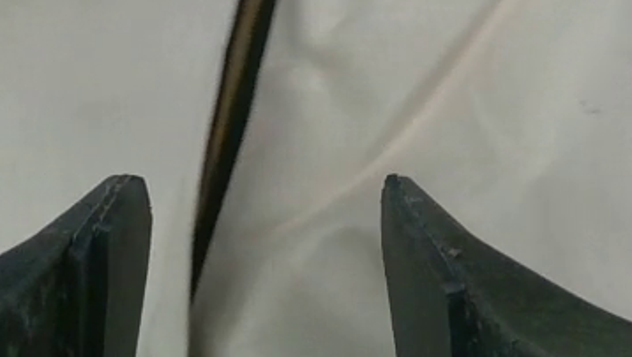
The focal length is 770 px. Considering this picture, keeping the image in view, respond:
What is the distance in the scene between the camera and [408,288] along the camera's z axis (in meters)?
0.114

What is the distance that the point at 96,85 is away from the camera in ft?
0.984

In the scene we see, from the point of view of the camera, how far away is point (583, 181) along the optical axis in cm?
20.9

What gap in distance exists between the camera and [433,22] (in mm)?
224

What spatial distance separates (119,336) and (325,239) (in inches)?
4.26

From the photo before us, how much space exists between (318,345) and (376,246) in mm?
33

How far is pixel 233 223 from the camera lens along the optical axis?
0.776 feet

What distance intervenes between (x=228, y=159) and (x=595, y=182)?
0.107 m

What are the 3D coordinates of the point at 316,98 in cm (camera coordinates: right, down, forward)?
(0.0, -2.5, 23.1)

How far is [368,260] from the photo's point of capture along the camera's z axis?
22.2 centimetres

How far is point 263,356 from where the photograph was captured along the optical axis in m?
0.229

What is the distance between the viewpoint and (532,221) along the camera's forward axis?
212mm

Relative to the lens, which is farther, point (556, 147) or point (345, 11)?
point (345, 11)

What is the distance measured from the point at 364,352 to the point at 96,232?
12.6 cm

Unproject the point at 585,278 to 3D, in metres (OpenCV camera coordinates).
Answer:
(0.070, 0.025, 0.205)

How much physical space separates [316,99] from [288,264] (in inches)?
1.94

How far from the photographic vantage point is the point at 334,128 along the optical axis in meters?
0.228

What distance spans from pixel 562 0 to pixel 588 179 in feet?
0.168

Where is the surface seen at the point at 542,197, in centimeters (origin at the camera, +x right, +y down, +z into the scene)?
(6.1, 0.5, 21.2)
